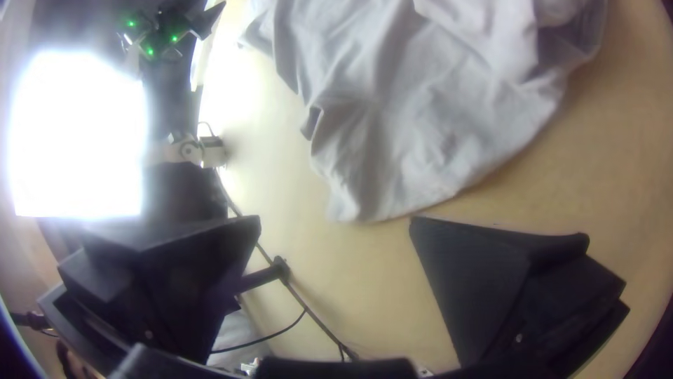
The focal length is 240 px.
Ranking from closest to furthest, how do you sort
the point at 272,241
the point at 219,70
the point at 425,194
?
1. the point at 425,194
2. the point at 272,241
3. the point at 219,70

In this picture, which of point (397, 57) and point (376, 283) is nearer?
point (397, 57)

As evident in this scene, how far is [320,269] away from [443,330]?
0.658 ft

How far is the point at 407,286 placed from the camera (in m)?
0.238

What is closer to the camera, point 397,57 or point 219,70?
point 397,57

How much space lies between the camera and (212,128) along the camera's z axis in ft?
2.047

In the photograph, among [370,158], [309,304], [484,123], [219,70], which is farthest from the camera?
[219,70]

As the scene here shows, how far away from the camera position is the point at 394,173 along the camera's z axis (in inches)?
9.59

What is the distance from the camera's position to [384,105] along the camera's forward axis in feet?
0.802

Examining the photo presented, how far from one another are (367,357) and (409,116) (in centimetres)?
36.1

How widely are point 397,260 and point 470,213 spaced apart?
100mm

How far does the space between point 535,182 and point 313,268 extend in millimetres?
323

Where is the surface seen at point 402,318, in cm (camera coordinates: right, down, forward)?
(8.1, 19.4, 24.2)

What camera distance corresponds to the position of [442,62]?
19.5cm

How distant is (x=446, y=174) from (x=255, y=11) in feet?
1.598

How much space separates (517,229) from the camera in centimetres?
15.8

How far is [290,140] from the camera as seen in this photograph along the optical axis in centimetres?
35.9

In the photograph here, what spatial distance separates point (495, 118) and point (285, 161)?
11.70 inches

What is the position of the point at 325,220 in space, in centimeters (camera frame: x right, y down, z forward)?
(-1.5, 8.1, 32.0)

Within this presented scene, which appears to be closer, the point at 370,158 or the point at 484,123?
the point at 484,123

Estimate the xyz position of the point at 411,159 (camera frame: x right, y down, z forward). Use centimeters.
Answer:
(7.3, -0.1, 22.8)

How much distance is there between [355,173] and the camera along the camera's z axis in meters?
0.263

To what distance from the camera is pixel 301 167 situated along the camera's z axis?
347mm
